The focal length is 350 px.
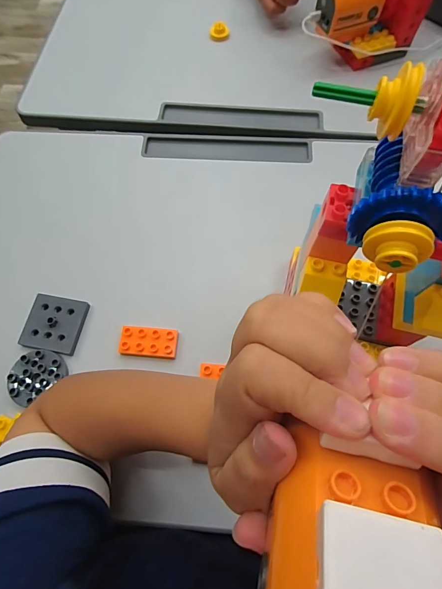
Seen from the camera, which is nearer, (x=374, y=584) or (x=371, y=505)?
(x=374, y=584)

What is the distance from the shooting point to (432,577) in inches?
3.46

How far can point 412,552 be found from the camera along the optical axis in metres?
0.092

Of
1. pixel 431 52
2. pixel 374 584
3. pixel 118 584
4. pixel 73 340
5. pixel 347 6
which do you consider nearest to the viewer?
pixel 374 584

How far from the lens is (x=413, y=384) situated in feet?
0.396

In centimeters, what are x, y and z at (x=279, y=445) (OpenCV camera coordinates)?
(1.9, 5.0, 11.5)

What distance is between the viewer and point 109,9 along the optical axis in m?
0.633

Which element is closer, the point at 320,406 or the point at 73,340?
the point at 320,406

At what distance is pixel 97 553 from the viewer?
0.742 feet

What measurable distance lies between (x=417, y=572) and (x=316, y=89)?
0.630 feet

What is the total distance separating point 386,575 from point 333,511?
1.7 centimetres

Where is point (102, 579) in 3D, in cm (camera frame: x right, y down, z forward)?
(-7.3, 17.6, 21.1)

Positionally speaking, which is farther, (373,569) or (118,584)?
(118,584)

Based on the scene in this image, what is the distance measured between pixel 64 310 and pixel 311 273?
11.27 inches

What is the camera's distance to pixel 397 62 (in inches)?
23.38

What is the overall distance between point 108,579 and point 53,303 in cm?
28.5

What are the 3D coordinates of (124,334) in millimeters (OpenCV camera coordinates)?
(-108, 46, 390)

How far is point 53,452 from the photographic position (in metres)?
0.271

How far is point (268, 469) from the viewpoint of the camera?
0.121 meters

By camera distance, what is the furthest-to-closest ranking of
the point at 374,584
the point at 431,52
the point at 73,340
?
the point at 431,52, the point at 73,340, the point at 374,584

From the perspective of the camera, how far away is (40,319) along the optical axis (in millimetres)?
397

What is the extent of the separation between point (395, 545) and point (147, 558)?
215 millimetres

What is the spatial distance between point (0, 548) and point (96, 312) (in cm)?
25.6
